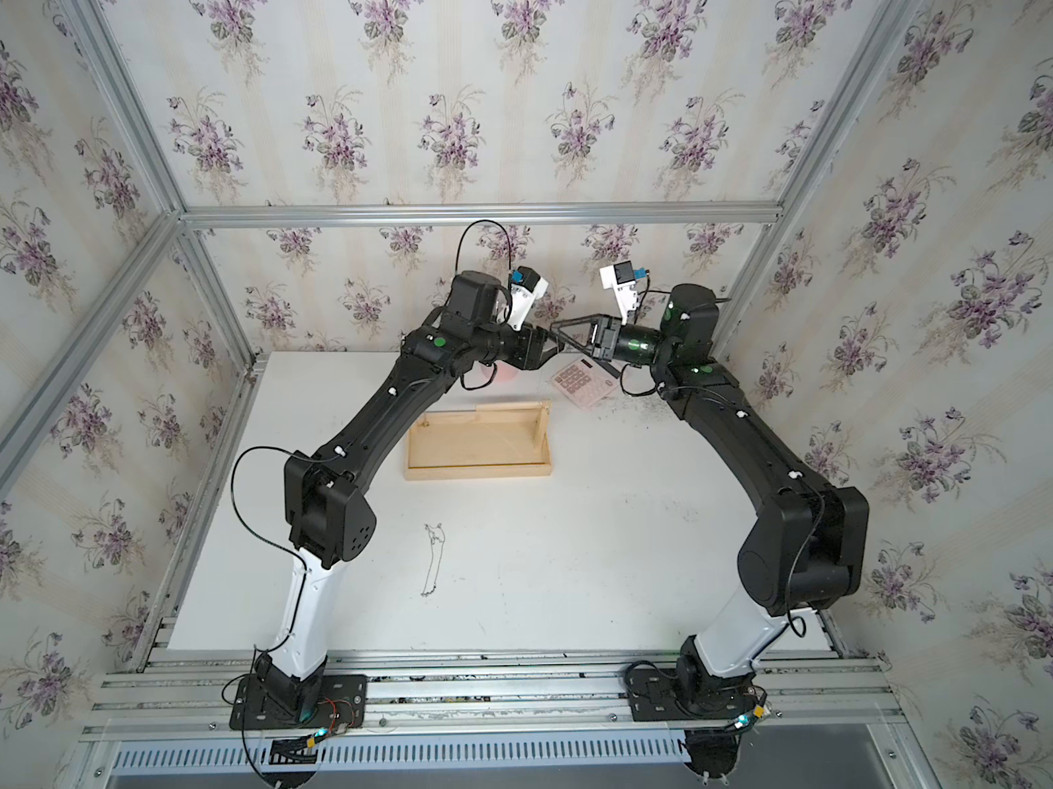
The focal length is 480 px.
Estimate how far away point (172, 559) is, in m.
0.933
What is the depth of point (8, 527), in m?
0.616
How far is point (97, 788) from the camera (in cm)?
68.4
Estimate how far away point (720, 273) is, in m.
1.096
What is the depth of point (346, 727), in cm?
71.8
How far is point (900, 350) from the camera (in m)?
0.757
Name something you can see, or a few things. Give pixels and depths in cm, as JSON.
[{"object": "wooden jewelry display stand", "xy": [512, 440], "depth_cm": 106.7}, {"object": "pink calculator", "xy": [583, 381], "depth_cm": 115.9}, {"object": "aluminium mounting rail frame", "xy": [153, 709], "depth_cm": 75.1}, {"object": "silver chain necklace", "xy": [437, 537], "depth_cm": 92.2}]
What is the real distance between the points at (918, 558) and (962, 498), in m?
0.117
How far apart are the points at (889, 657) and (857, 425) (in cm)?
37.3
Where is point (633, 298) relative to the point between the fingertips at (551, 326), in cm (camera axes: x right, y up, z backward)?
11.4, 3.6, 4.1
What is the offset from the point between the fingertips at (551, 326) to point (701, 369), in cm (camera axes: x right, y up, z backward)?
18.1, -7.3, 11.0
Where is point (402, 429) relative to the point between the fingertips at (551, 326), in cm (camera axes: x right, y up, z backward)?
-20.9, -15.0, 17.6
